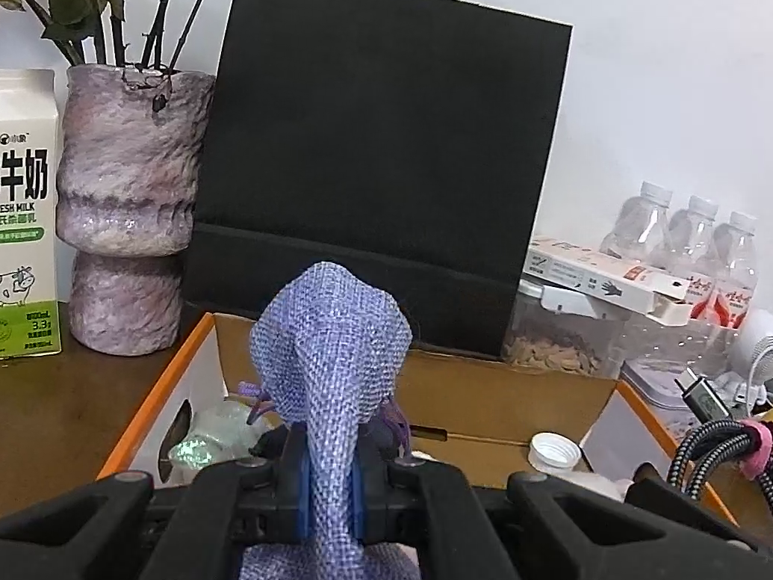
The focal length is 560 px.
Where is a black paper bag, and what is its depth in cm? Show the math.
Position in the image: (379, 154)
Endpoints: (206, 132), (541, 191)
Size in pixels = sqrt((541 - 206)^2 + (191 - 132)^2) = 340 px
True size: about 25.0 cm
Depth = focal length * true size / size in pixels = 560 * 25.0 / 340 = 41.2 cm
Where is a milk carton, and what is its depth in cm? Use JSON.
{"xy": [15, 214], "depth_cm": 37.3}
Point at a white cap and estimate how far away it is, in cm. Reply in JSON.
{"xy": [555, 449], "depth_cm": 39.5}
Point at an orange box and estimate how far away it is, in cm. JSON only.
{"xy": [155, 408], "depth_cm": 27.4}
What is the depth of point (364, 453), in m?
0.118
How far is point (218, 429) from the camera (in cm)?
28.7
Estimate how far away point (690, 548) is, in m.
0.061
